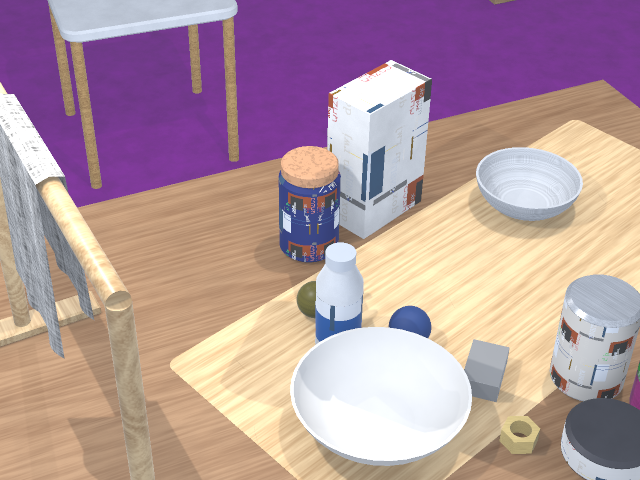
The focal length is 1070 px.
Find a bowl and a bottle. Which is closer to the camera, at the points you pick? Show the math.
Bowl: at (528, 183), depth: about 133.6 cm
Bottle: at (338, 293), depth: about 104.7 cm
Compare the depths: 104.7 < 133.6
Closer: bottle
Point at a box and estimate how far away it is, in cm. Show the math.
Pixel: (379, 144)
Opposite edges: (366, 236), (382, 65)
Size in the image = sqrt((382 - 366)^2 + (236 - 65)^2) = 172 px
Real size: about 19.9 cm
Distance = focal length * real size / size in the image = 1070 * 19.9 / 172 = 123.8 cm
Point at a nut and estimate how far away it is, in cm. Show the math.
Pixel: (516, 441)
Opposite edges: (501, 435), (538, 435)
Size in the image = 538 - 501 = 37 px
Real size: about 3.4 cm
Distance = focal length * real size / size in the image = 1070 * 3.4 / 37 = 98.3 cm
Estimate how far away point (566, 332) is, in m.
1.03
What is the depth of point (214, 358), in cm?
110.0
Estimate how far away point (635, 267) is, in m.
1.22
